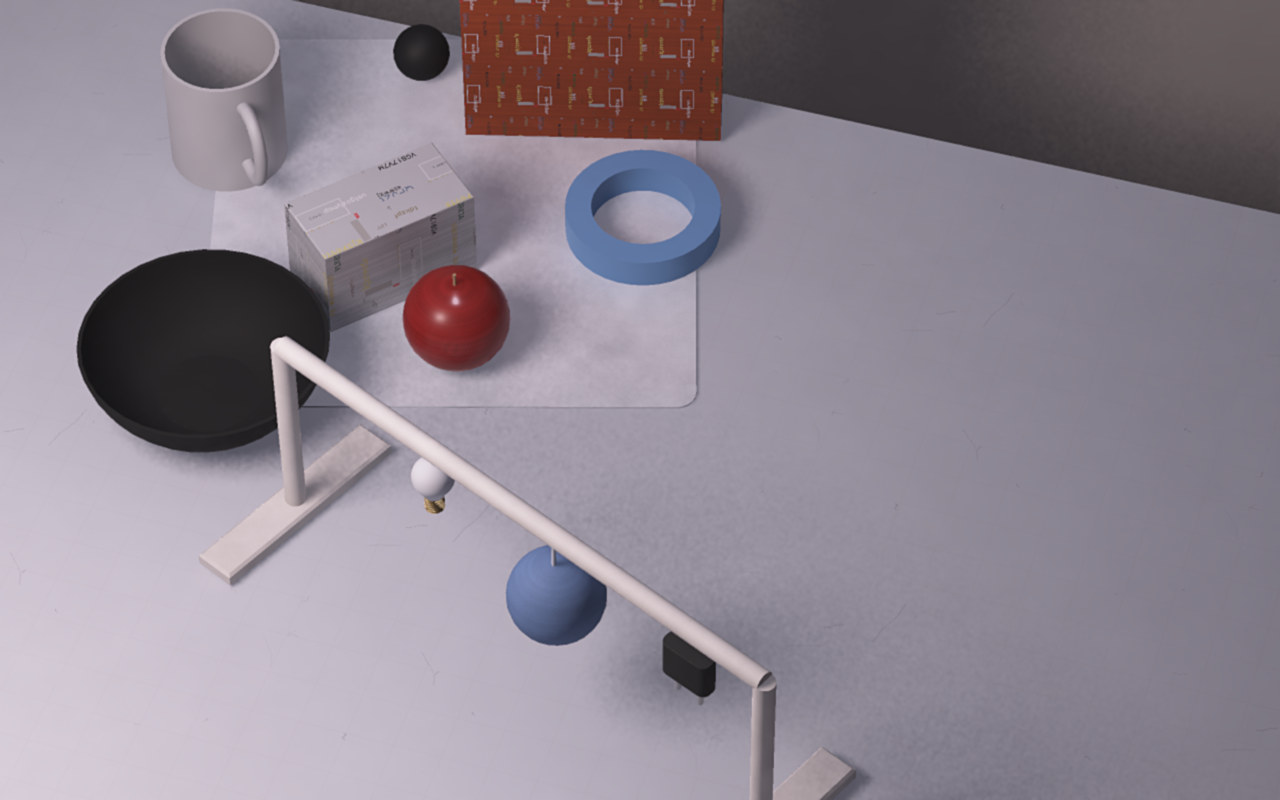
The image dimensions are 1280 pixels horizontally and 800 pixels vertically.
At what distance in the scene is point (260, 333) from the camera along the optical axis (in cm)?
334.1

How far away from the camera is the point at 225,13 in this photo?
3.43 meters

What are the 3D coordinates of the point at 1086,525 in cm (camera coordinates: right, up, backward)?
(31.0, -8.7, -324.2)

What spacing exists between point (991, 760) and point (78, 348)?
705 mm

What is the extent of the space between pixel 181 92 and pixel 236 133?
0.171 ft

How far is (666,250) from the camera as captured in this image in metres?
3.38

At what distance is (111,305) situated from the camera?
3.31 meters

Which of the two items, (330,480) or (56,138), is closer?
(330,480)

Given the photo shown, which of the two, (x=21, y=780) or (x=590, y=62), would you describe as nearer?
(x=21, y=780)

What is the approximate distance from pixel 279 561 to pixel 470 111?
0.43m

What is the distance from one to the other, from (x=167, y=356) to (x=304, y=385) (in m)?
0.11

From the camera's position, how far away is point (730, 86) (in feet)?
12.82

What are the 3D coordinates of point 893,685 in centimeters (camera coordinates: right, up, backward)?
(17.1, -19.3, -315.0)

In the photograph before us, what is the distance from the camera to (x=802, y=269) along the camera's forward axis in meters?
3.40

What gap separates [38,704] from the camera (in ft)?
10.31

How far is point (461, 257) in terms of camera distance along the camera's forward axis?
3379 millimetres
